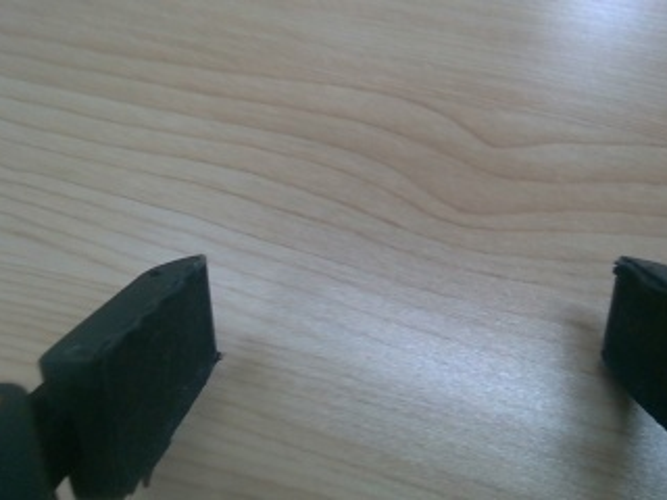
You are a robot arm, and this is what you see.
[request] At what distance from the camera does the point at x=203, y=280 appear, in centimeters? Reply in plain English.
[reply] 8.7 cm from the camera.
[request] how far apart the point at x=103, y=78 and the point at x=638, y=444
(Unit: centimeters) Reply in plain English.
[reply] About 19.2 cm, straight-line.
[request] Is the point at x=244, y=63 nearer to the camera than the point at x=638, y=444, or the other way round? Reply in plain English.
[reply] The point at x=638, y=444.
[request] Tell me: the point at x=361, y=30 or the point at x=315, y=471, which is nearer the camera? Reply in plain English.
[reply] Going with the point at x=315, y=471.
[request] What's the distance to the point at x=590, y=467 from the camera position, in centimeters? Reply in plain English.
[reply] It's roughly 8.5 cm from the lens.
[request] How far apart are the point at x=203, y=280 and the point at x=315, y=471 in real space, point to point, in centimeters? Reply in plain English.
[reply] About 4.5 cm, straight-line.
